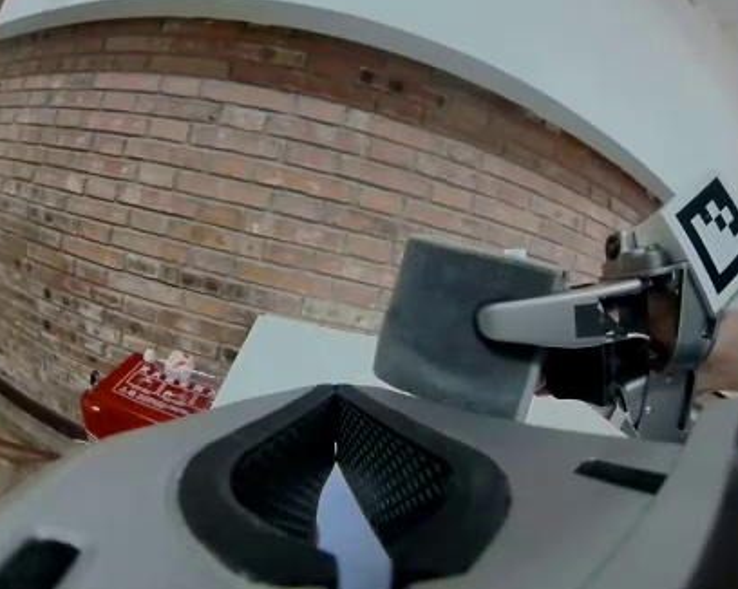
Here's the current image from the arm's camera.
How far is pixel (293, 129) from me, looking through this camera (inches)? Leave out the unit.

21.3

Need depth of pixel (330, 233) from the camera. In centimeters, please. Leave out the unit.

62.7

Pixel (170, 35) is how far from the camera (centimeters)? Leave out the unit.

39.1

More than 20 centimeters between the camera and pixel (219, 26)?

Yes

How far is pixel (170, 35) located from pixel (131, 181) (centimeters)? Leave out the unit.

41.0

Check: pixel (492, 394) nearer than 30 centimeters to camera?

Yes

